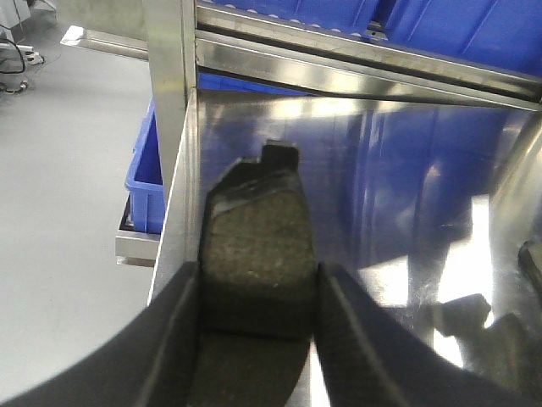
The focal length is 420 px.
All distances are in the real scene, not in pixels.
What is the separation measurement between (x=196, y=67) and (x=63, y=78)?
169.7 cm

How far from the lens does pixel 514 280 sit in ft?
1.332

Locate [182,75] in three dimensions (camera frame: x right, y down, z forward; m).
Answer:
(-0.111, -0.155, 0.595)

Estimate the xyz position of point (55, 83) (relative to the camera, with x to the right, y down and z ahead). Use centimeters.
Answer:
(-96.7, -47.5, 198.6)

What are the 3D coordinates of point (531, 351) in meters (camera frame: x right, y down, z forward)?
(0.227, 0.141, 0.354)

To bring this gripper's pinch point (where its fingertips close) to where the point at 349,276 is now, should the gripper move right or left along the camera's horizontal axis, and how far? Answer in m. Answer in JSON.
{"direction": "right", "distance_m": 0.022}

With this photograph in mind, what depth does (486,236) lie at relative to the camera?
0.446 metres

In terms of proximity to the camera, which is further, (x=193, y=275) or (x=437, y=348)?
(x=437, y=348)

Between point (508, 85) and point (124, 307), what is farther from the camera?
point (124, 307)

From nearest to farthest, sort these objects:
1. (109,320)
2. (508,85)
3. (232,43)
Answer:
1. (232,43)
2. (508,85)
3. (109,320)

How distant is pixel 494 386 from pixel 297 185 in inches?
2.48

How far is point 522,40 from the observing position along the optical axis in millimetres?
683

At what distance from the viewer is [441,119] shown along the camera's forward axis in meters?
0.614

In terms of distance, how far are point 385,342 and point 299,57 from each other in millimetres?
574

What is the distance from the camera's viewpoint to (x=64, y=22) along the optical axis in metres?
0.584

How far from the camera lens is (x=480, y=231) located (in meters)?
0.452

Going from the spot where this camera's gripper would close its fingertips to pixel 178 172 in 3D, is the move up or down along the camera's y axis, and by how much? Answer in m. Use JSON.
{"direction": "up", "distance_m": 0.044}

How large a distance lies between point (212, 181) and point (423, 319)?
9.80 inches

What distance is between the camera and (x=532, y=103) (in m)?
0.694

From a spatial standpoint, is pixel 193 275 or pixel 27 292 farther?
pixel 27 292

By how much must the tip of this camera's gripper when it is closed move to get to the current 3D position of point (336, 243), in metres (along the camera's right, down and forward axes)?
(0.075, 0.029, 0.297)

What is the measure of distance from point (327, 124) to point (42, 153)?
1.426 m

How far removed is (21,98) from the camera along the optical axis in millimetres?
1883

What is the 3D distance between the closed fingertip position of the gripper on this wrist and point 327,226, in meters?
0.320

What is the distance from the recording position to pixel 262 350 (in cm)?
11.2

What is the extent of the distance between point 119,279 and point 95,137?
712 mm

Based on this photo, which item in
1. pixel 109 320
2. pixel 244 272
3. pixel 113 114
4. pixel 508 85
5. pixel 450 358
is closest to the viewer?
pixel 244 272
